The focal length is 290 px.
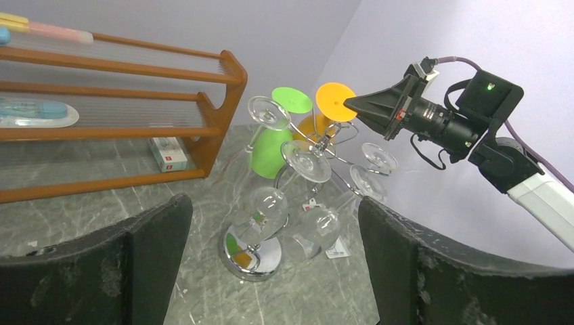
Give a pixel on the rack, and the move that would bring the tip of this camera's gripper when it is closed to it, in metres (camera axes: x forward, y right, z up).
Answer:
[252,253], offset (0.476, -0.067, -0.174)

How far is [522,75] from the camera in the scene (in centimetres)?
66.2

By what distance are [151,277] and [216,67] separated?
54.6 cm

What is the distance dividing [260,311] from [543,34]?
2.757ft

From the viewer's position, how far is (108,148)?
68.4 centimetres

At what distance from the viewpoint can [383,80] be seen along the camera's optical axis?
0.888 meters

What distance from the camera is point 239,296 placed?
0.568 meters

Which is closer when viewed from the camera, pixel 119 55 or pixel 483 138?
pixel 483 138

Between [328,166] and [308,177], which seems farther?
[328,166]

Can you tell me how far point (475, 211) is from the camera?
754 millimetres

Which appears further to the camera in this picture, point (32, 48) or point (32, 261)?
point (32, 48)

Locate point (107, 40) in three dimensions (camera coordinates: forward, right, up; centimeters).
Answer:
(47.2, -29.2, 20.2)

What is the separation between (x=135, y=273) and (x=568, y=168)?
85.3 cm

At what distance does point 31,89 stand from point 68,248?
1.957ft

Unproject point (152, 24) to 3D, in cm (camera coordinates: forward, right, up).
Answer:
(61.2, -28.2, 29.5)

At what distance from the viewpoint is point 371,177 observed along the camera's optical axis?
0.448 m

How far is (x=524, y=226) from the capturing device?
68.6cm

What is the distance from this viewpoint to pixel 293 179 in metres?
0.410
